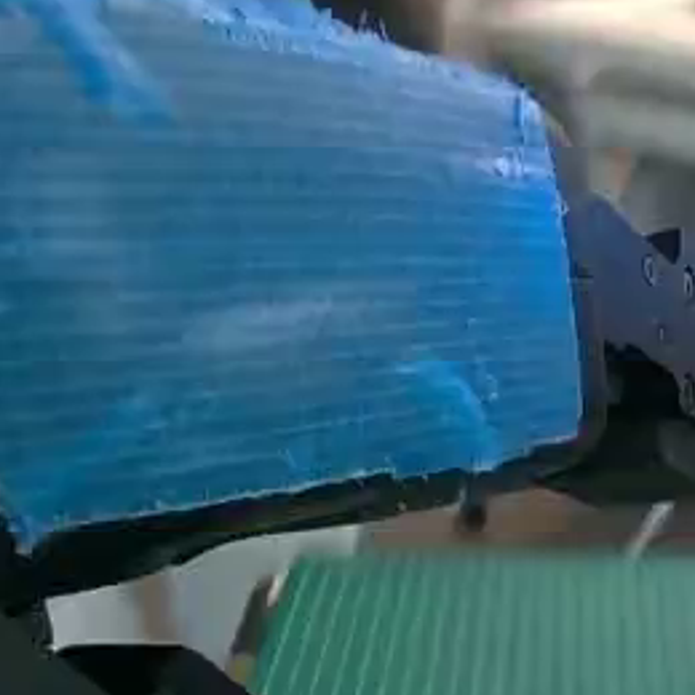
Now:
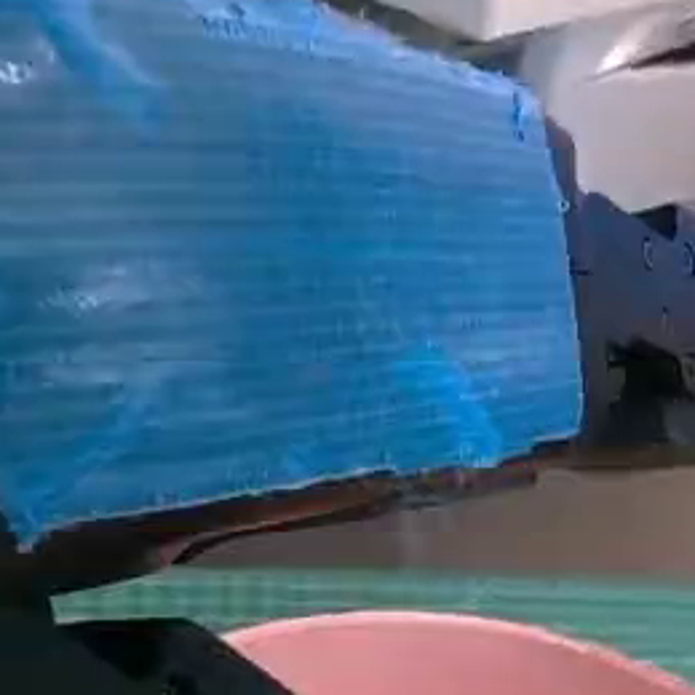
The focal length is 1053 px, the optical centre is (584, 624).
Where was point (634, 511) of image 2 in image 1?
out of view
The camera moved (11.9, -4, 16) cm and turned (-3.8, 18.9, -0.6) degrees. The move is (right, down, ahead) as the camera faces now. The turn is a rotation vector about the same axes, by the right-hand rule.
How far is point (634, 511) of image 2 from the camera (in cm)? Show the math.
Match in image 1: out of view, so can't triangulate
Depth by eye ≈ 152.6 cm
